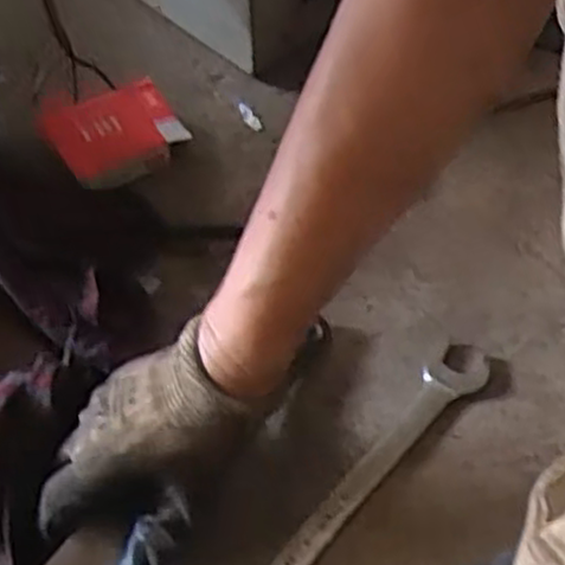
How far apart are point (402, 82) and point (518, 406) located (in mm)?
255

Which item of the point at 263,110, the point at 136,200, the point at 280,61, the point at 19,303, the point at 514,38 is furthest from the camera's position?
the point at 280,61

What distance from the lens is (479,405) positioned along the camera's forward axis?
54.9 cm

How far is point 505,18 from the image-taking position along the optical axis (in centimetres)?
37.0

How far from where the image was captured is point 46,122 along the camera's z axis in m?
0.681

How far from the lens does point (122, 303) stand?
0.587m

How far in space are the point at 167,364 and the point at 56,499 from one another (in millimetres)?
92

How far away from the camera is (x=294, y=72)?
84.0 cm

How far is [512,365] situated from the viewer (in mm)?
574

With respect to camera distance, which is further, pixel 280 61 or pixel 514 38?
pixel 280 61

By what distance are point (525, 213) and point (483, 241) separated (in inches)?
1.72

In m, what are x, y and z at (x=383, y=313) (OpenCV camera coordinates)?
(0.071, 0.022, 0.608)

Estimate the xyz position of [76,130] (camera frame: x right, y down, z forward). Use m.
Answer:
(-0.162, -0.119, 0.685)

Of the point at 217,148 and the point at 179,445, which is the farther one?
the point at 217,148

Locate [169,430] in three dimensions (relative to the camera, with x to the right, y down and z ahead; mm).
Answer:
(-55, 73, 421)

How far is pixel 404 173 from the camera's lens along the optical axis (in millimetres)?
419

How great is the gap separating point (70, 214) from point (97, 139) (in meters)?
0.096

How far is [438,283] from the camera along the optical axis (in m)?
0.627

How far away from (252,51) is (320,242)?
16.85 inches

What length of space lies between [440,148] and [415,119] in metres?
0.025

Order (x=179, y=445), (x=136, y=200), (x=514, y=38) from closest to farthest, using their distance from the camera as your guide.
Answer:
(x=514, y=38) → (x=179, y=445) → (x=136, y=200)

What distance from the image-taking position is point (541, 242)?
0.651m
